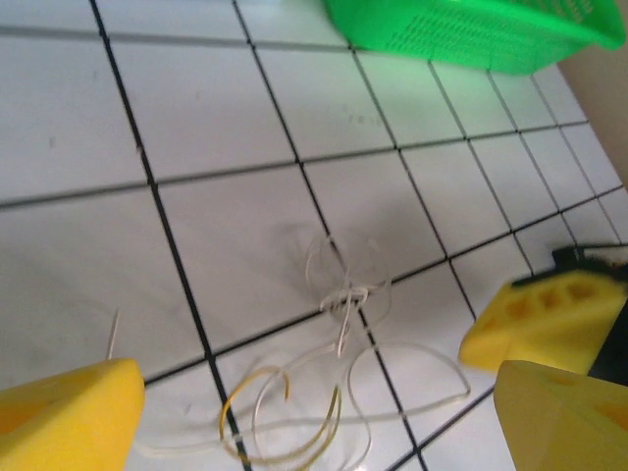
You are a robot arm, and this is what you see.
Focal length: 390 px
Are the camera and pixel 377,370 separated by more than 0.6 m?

No.

